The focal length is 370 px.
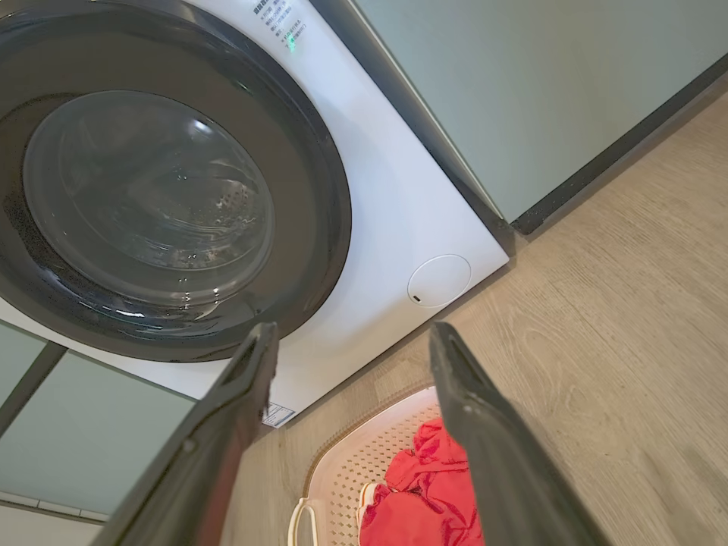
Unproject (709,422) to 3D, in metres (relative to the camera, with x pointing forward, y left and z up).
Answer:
(0.396, -0.367, -0.158)

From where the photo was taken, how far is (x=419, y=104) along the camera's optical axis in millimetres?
479

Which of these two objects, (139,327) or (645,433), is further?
(139,327)

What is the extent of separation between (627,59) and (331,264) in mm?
490

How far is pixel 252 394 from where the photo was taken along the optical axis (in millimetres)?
88

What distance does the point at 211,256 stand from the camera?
1.810 feet

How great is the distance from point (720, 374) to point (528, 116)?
1.256 ft

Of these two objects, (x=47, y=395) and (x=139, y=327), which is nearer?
(x=139, y=327)

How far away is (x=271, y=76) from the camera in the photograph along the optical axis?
381 millimetres

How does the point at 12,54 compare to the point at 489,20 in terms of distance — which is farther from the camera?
the point at 489,20

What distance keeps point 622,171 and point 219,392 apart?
2.471 ft

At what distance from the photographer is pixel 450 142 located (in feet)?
1.699

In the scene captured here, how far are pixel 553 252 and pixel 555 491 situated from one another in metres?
0.643

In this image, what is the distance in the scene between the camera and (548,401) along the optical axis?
516 mm

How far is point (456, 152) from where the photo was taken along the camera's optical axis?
52.7 centimetres

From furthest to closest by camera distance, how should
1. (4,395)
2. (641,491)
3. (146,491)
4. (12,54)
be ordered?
(4,395), (641,491), (12,54), (146,491)

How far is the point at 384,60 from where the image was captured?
0.443 metres

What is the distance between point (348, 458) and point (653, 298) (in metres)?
0.467

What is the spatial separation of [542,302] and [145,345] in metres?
0.630

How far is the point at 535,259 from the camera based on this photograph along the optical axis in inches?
25.80

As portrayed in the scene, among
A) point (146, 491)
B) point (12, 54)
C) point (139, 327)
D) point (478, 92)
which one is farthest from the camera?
point (139, 327)

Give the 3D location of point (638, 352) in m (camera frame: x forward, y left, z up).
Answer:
(0.477, -0.345, -0.100)

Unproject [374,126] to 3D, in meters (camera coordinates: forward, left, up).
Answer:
(0.471, -0.012, 0.185)
